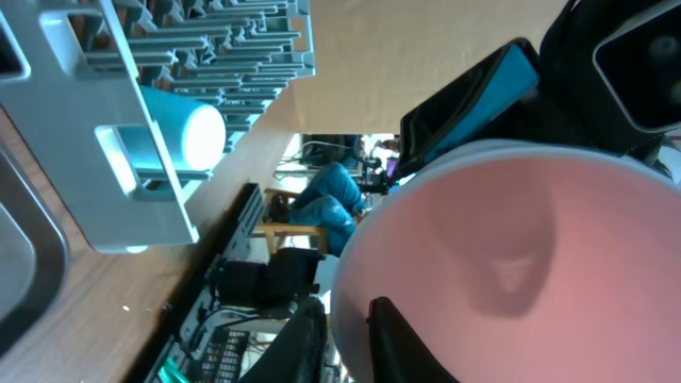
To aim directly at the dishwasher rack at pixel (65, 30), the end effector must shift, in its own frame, up.
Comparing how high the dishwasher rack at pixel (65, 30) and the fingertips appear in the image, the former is higher.
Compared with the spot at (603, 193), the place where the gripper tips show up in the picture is lower.
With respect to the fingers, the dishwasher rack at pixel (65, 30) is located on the left.
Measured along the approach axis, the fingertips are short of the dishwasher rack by 0.16 m.
